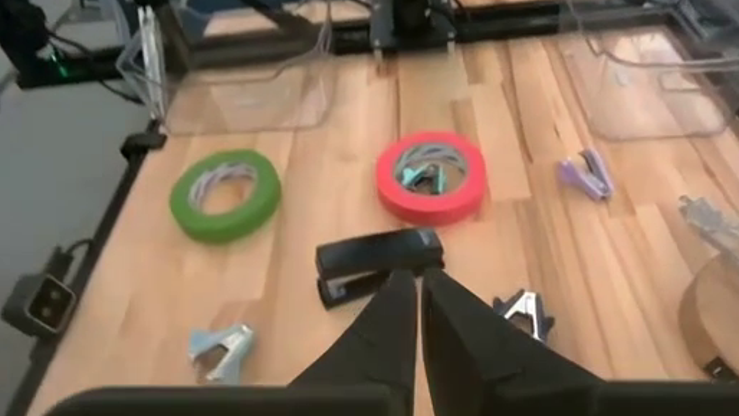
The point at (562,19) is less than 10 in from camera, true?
no

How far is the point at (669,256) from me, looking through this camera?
16.7 in

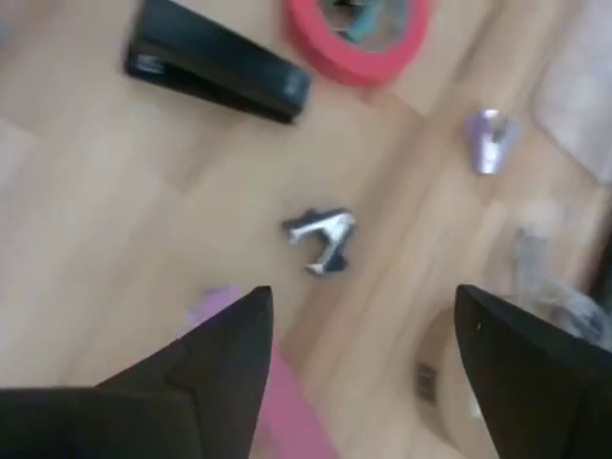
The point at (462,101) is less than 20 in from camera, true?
yes

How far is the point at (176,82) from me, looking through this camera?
11.2 in

